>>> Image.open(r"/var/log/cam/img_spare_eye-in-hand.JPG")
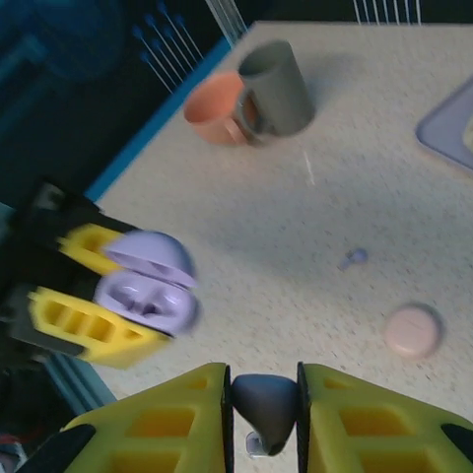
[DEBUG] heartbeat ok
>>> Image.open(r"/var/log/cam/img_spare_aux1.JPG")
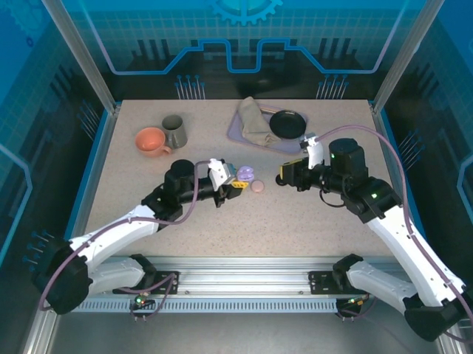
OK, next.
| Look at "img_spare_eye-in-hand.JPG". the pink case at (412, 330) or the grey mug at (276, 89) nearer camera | the pink case |
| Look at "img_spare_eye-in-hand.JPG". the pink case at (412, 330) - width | 0.047 m |
